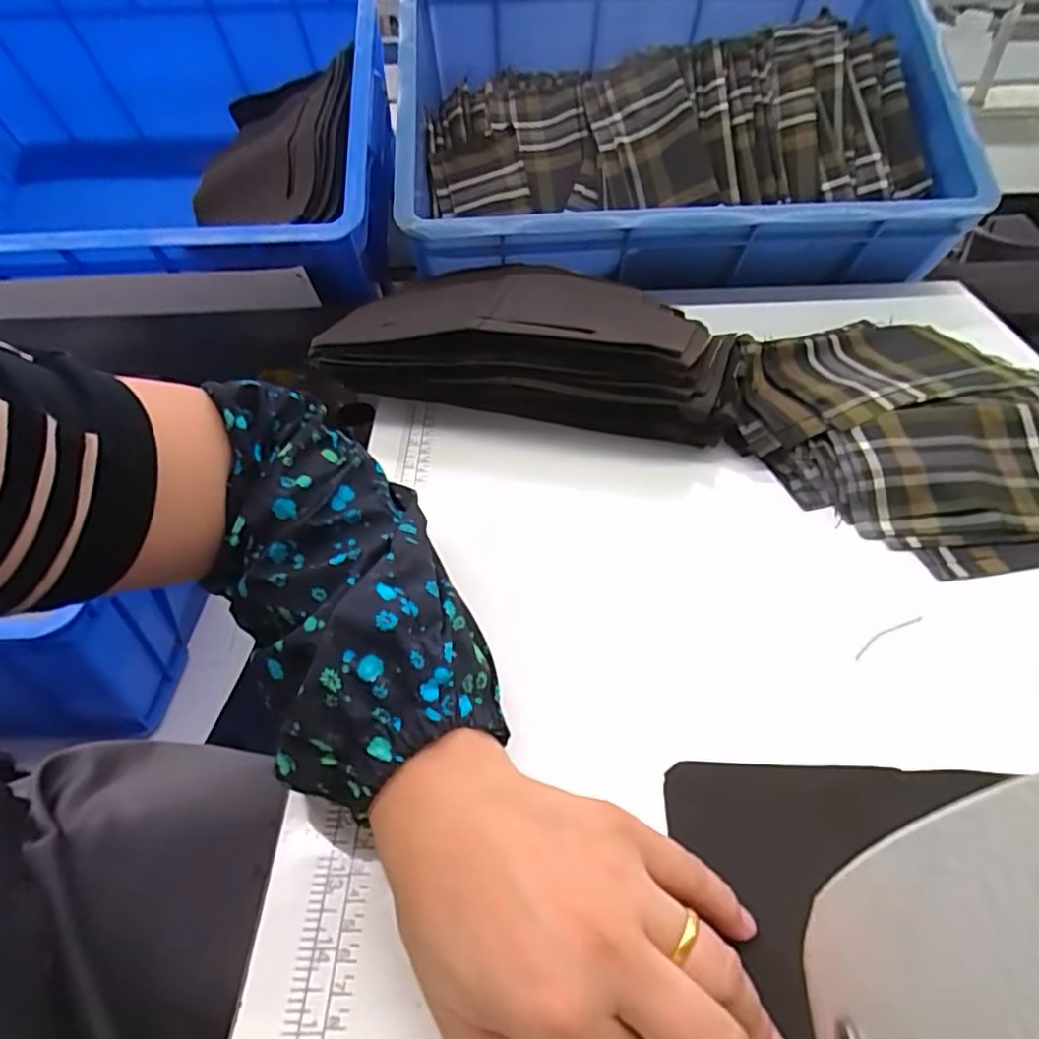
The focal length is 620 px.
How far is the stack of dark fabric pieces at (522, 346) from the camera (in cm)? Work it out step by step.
Opposite edges: (312, 340), (723, 406)
Actual size: about 32.9 cm
Size in pixels = sqrt((723 - 312)^2 + (406 - 340)^2) = 416 px
Depth = focal length * actual size / size in pixels = 620 * 32.9 / 416 = 49.0 cm
